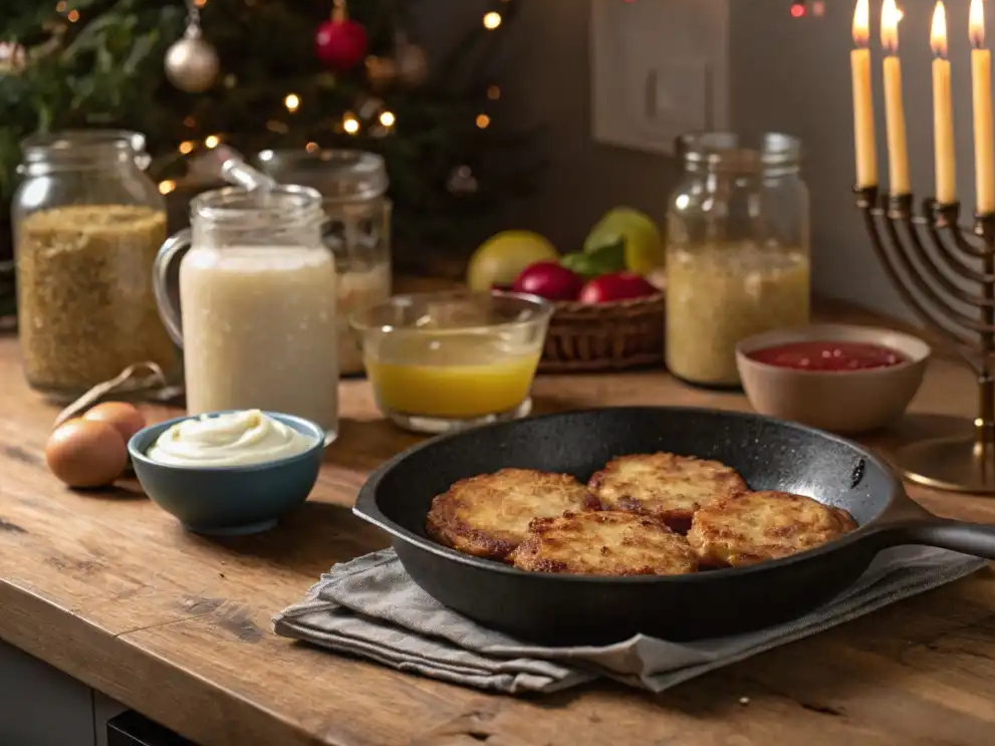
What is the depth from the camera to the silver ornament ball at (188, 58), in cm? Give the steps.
Edge pixels: (211, 44), (173, 85)
Physical size parallel to the image plane ≈ 3.6 cm
Size in the image = √((211 − 173)² + (85 − 44)²) = 56 px
Focal length ≈ 2680 px
Distance from the camera = focal length × physical size / size in the image = 2680 × 3.6 / 56 = 172.3 cm
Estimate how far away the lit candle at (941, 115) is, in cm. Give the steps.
Edge pixels: (939, 0), (946, 204)
Physical size parallel to the image plane ≈ 10.8 cm
Size in the image = √((946 − 939)² + (204 − 0)²) = 204 px
Distance from the camera = focal length × physical size / size in the image = 2680 × 10.8 / 204 = 141.9 cm
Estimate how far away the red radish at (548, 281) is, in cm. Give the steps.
Edge pixels: (521, 272), (581, 289)
Physical size parallel to the image plane ≈ 4.0 cm
Size in the image = √((581 − 521)² + (289 − 272)²) = 62 px
Distance from the camera = focal length × physical size / size in the image = 2680 × 4.0 / 62 = 172.9 cm
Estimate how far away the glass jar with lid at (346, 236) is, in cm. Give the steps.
Edge pixels: (269, 149), (360, 375)
Physical size parallel to the image plane ≈ 15.1 cm
Size in the image = √((360 − 269)² + (375 − 149)²) = 244 px
Distance from the camera = focal length × physical size / size in the image = 2680 × 15.1 / 244 = 165.9 cm
